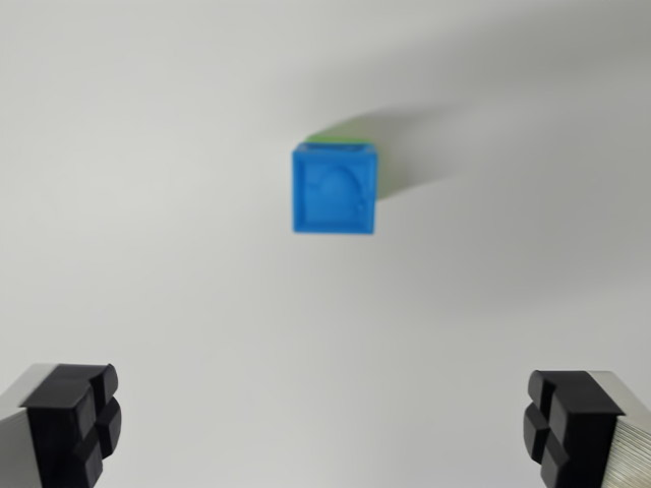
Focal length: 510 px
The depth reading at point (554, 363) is 47.5 cm.
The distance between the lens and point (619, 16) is 38.9 cm.
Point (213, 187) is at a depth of 43.2 cm.
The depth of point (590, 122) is 41.2 cm.
